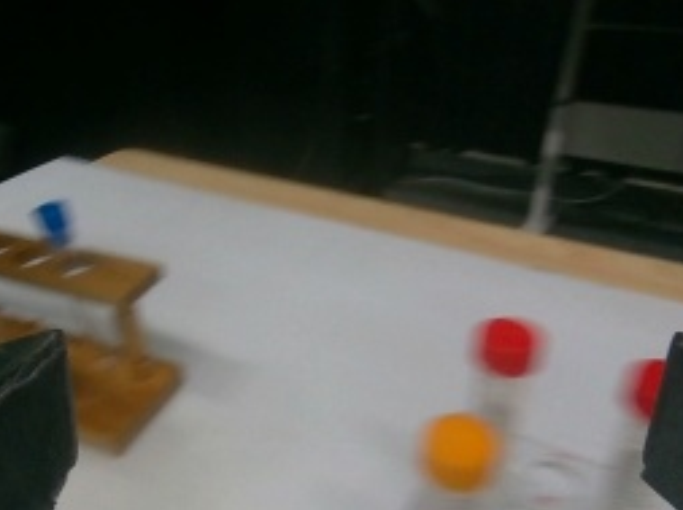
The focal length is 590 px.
What's the grasp width for the orange-capped tube? Round it. Reply in plain English.
Around 2 centimeters across.

If I'm looking through this camera, how far away is the orange-capped tube? Round it. Reply in plain English.
That's 16 centimeters.

